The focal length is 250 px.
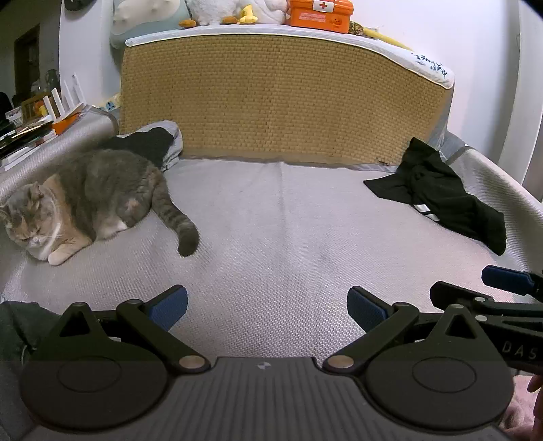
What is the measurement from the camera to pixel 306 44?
23.95 inches

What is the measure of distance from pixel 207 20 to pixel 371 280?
2.949ft

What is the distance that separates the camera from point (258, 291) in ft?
1.246

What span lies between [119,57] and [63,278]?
2.574ft

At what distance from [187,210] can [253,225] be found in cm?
15.7

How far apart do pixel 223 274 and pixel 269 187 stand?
0.309m

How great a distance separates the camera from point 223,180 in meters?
0.651

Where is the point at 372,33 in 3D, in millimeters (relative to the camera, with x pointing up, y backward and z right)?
(687, -639, 376)

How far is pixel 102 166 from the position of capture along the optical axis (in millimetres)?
398

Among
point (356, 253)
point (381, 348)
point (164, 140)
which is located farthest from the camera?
point (164, 140)

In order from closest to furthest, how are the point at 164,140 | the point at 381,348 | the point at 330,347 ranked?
the point at 381,348 → the point at 330,347 → the point at 164,140

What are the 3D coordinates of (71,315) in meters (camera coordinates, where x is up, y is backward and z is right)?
(-0.036, -0.071, -0.077)

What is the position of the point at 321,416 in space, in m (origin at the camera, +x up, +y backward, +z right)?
(-0.040, -0.040, 0.011)

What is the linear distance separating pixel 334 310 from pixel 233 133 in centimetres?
61.0

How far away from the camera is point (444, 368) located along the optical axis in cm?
4.5

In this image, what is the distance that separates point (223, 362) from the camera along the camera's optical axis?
60 millimetres

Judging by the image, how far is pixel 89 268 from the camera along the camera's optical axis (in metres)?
0.370

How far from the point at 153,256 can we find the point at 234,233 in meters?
0.162

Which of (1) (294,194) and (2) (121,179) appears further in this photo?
(1) (294,194)

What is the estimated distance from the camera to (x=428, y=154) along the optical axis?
28.40 inches

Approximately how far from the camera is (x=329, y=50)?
61.3 centimetres

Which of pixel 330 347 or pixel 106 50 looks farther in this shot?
pixel 106 50

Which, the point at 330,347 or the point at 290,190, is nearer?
the point at 330,347
